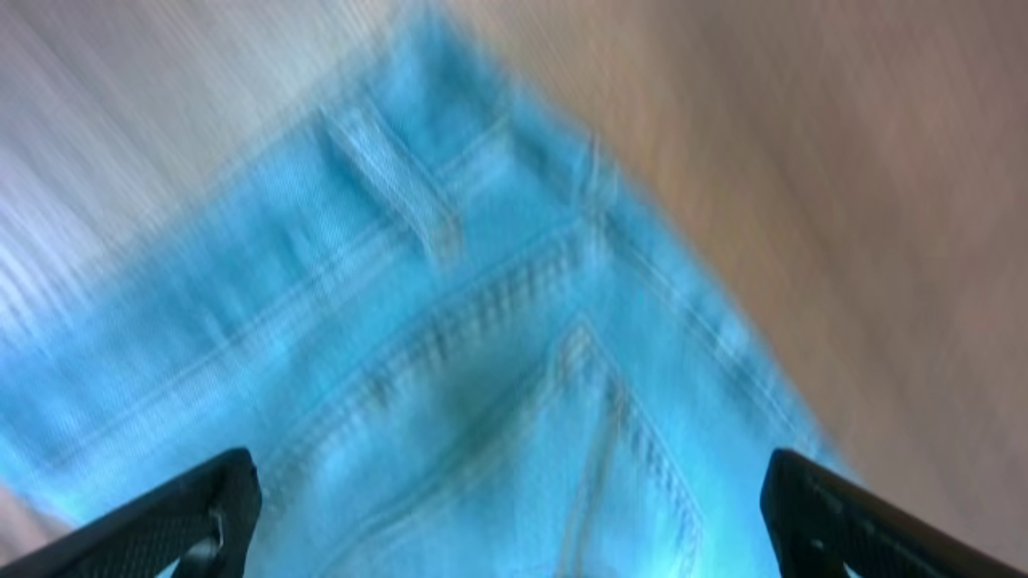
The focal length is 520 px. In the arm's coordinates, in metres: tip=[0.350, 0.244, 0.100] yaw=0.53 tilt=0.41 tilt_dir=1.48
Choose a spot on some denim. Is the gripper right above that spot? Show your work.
Denim: pixel (429, 318)
Spot straight below the gripper: (441, 340)
Gap right in the image ≈ -0.004 m
Gap up in the image ≈ 0.008 m
Image right, in the arm's axes = (cos(yaw), sin(yaw)) = (cos(0.53), sin(0.53)) = (0.863, 0.506)
Image up, in the arm's axes = (-sin(yaw), cos(yaw)) = (-0.506, 0.863)
Move = gap right × image right + gap up × image up = -0.004 × (0.863, 0.506) + 0.008 × (-0.506, 0.863) = (-0.008, 0.005) m
Goal = tip + move = (0.350, 0.244) + (-0.008, 0.005) = (0.342, 0.249) m
Distance to move = √((-0.008)² + 0.005²) = 0.009 m
Lined up (within 0.02 m)? 0.009 < 0.02, so yes
